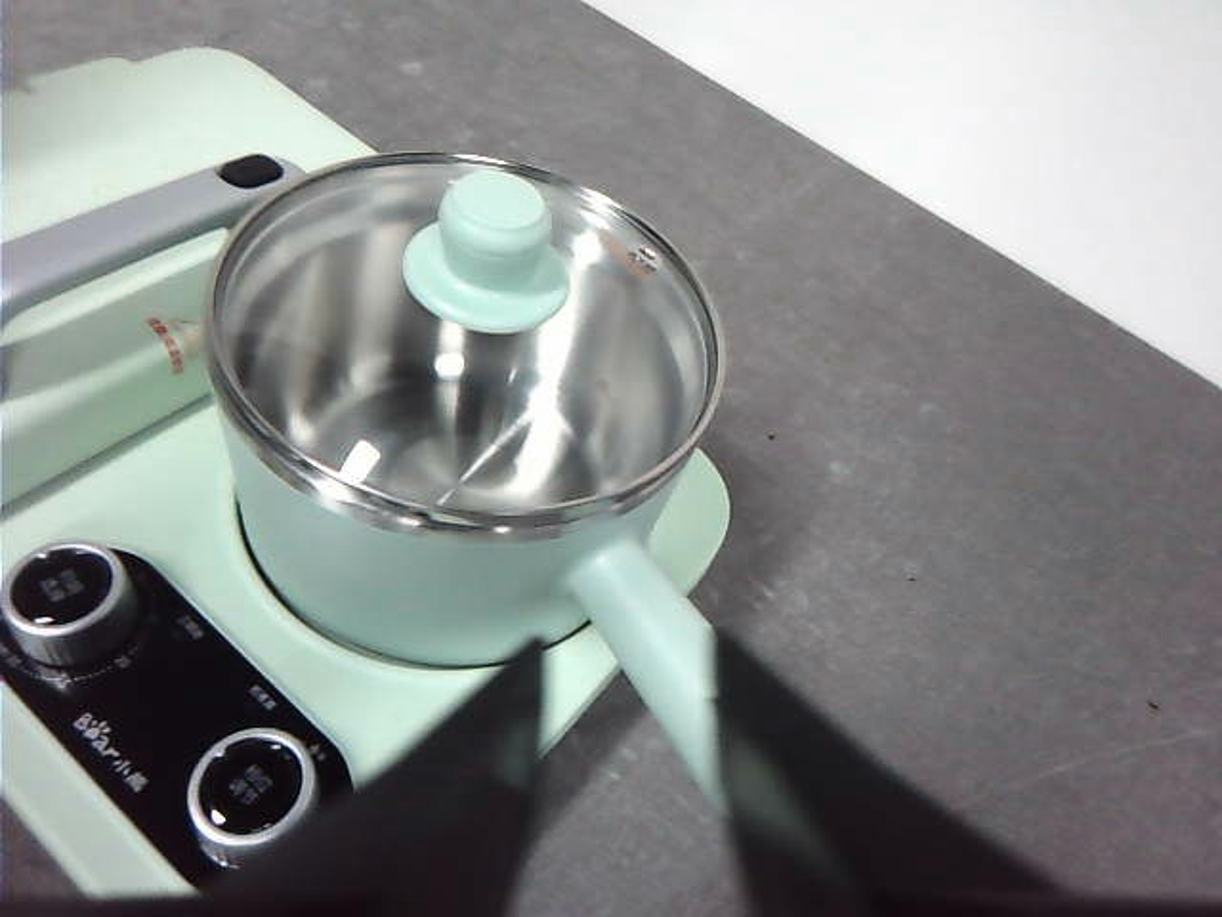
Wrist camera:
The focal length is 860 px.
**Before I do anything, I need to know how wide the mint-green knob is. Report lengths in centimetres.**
Around 4.1 centimeters, I'd say.

